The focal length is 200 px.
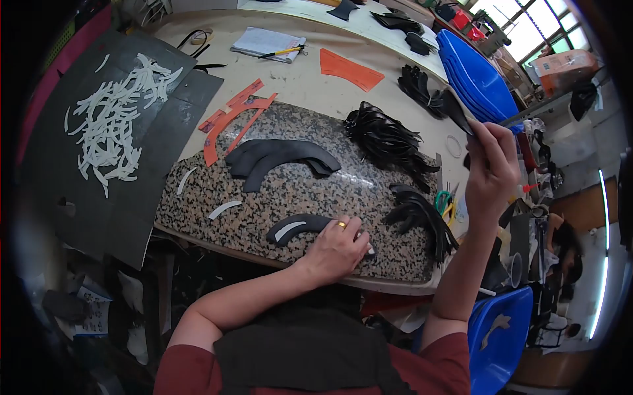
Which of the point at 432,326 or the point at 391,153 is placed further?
the point at 391,153

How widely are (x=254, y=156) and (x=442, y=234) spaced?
472 millimetres

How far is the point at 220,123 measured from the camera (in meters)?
0.39

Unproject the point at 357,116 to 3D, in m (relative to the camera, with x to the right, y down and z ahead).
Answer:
(0.076, -0.193, 0.441)

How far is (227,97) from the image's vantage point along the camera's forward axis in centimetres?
42.2

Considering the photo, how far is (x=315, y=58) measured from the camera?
1.692 feet

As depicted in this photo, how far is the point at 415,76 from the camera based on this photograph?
525 millimetres

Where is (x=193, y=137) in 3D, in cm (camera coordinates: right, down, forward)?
(-29.9, -14.1, 38.0)

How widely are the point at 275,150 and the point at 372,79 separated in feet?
1.35

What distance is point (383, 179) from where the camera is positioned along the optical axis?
0.46m

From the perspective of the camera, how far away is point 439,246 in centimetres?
42.2

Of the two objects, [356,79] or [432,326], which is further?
[356,79]

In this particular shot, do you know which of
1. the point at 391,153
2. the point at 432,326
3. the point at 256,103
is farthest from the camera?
the point at 391,153

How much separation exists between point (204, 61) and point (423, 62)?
713mm

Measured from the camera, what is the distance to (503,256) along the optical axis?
21.09 inches

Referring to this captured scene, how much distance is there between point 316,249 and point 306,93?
39.1 centimetres

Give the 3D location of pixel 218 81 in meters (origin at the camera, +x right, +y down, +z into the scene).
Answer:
(-0.280, -0.311, 0.419)

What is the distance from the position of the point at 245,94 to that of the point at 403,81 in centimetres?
48.7

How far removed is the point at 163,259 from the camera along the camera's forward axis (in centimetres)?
66.5

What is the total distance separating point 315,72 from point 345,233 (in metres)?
0.46

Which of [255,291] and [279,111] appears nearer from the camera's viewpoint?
[255,291]

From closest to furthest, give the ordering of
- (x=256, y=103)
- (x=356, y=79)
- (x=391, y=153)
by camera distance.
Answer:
(x=256, y=103) < (x=391, y=153) < (x=356, y=79)

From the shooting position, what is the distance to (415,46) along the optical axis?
1.653 feet
